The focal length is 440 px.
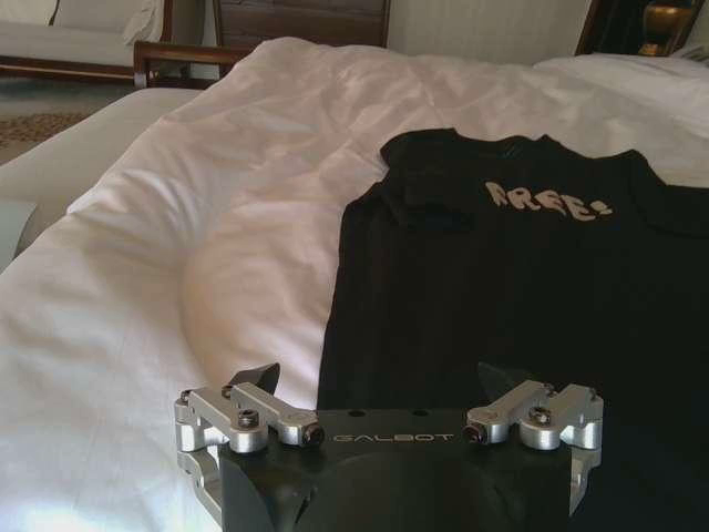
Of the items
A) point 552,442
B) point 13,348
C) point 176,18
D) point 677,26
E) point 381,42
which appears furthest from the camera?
point 381,42

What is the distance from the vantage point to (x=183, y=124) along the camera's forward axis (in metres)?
0.596

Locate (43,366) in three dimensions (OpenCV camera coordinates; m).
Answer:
(-0.181, 0.054, 0.250)

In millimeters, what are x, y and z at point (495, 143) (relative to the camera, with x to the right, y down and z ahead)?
(227, -210, 710)

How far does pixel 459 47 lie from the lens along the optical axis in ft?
11.061

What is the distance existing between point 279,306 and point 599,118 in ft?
2.984

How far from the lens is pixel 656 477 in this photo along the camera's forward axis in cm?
26.1

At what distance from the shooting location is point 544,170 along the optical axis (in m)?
0.639

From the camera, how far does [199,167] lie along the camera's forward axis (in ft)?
1.613

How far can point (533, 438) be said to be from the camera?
4.91 inches

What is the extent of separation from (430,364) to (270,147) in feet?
1.454

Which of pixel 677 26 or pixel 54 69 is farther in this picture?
pixel 54 69

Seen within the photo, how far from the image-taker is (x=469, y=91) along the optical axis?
3.564 feet

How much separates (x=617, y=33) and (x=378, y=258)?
376.5 cm

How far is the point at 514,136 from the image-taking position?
715mm

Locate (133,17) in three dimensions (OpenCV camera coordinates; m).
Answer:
(-1.417, -1.624, 2.751)

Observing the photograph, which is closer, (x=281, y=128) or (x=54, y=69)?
(x=281, y=128)

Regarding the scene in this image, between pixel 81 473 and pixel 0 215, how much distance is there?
575mm

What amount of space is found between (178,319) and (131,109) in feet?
4.178

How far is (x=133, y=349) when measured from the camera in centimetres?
27.2

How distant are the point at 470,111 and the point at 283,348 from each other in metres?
0.767

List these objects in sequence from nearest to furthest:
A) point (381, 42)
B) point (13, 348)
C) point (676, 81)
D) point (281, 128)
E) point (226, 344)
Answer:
point (13, 348) < point (226, 344) < point (281, 128) < point (676, 81) < point (381, 42)

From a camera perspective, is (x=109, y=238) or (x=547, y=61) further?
(x=547, y=61)
